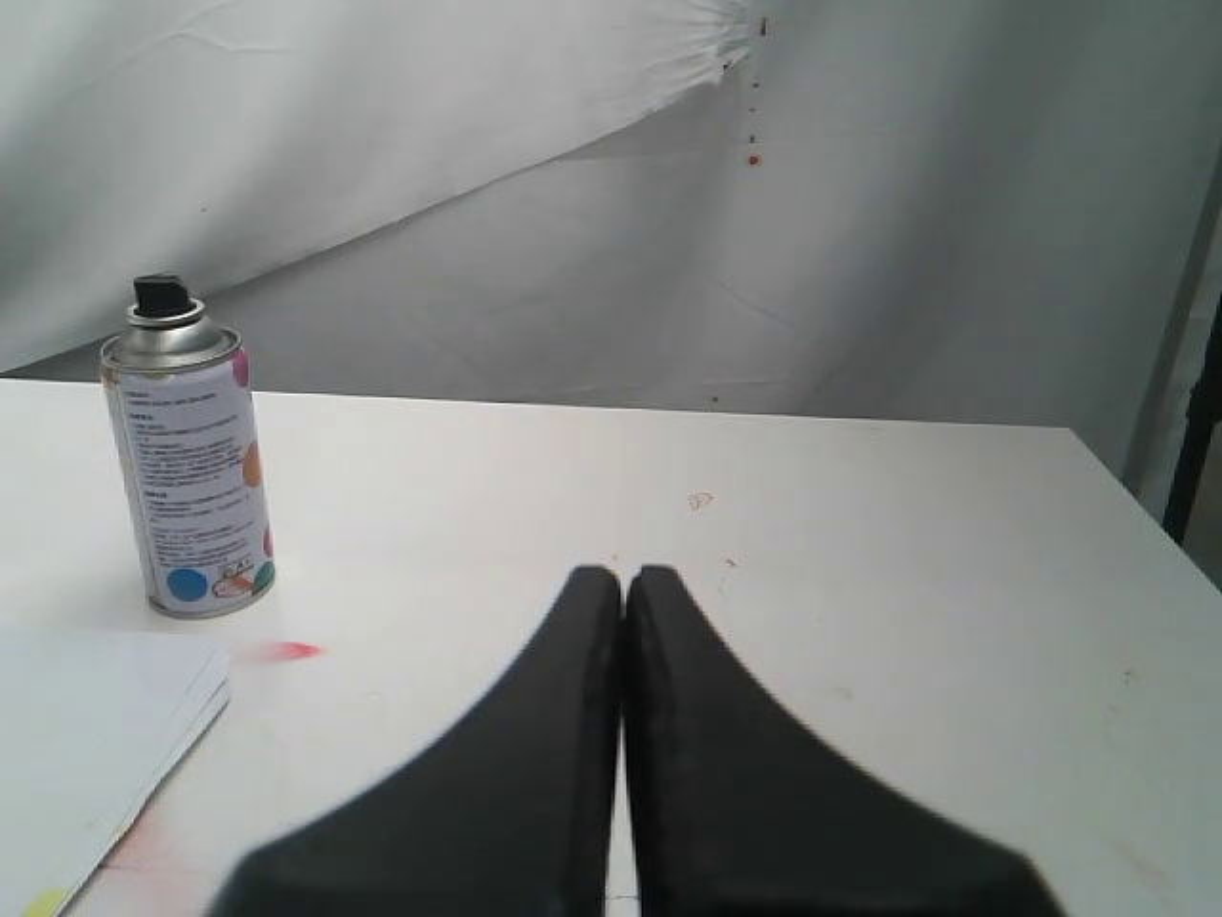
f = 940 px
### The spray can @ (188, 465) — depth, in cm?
About 43.0 cm.

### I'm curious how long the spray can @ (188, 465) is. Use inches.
About 6.6 in.

